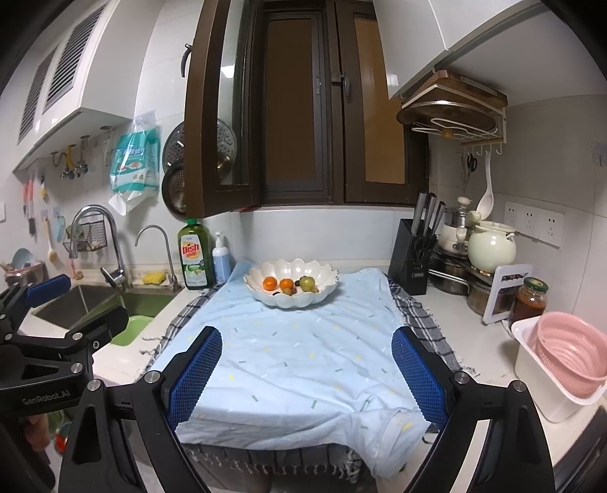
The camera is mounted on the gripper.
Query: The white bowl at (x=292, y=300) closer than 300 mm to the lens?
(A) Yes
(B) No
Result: B
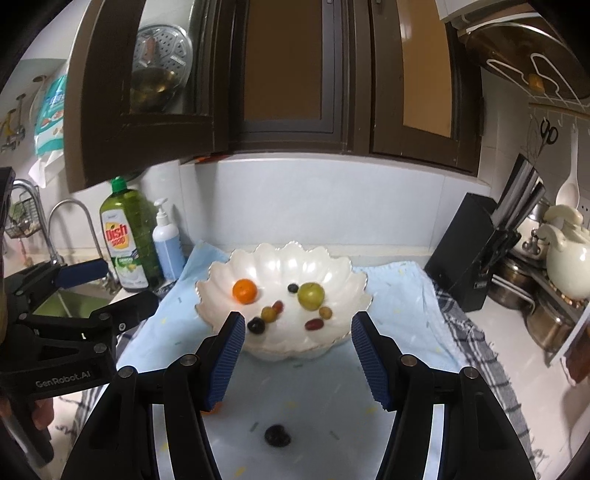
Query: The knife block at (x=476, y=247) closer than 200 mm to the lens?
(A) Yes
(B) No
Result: B
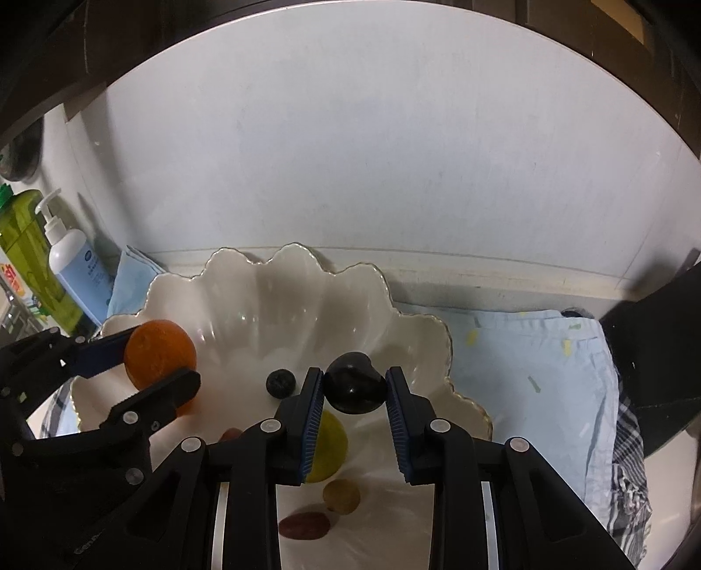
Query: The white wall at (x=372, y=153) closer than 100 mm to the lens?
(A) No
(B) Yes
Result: A
